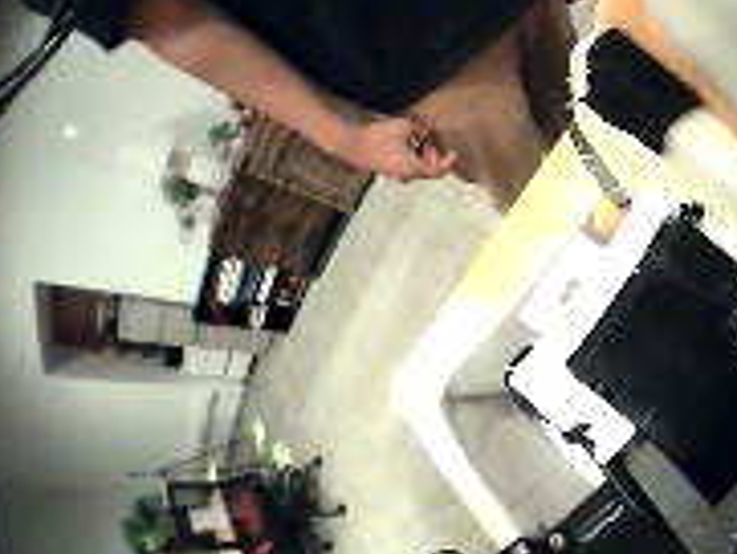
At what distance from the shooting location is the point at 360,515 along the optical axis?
4.891 ft

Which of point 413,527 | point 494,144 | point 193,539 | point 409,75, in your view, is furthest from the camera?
point 193,539

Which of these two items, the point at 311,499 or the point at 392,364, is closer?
the point at 392,364

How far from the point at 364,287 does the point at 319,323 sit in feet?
1.814

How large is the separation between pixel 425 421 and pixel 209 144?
6.882ft

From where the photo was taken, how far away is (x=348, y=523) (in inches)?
61.07

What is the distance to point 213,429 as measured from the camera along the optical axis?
3.270m

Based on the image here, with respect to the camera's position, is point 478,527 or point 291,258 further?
point 291,258

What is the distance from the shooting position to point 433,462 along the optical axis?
1215 mm

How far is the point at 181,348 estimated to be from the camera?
269.2 centimetres

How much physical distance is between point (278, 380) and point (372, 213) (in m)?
1.662

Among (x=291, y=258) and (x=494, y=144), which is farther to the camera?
(x=291, y=258)

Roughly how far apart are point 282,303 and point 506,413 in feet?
8.041

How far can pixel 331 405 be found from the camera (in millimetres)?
1926

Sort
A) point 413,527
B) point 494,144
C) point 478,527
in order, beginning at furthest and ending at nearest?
1. point 413,527
2. point 478,527
3. point 494,144

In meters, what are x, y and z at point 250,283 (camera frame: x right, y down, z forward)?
(-0.900, 0.027, 2.343)

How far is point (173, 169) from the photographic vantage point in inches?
71.14

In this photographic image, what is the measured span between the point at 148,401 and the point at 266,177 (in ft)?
8.552

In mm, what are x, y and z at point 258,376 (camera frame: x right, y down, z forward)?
(-1159, 981, 3041)

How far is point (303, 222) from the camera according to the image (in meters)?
2.212

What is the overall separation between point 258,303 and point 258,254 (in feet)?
1.490

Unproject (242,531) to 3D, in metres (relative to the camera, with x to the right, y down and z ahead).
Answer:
(-0.975, 1.686, 1.644)

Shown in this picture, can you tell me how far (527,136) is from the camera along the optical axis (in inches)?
17.14
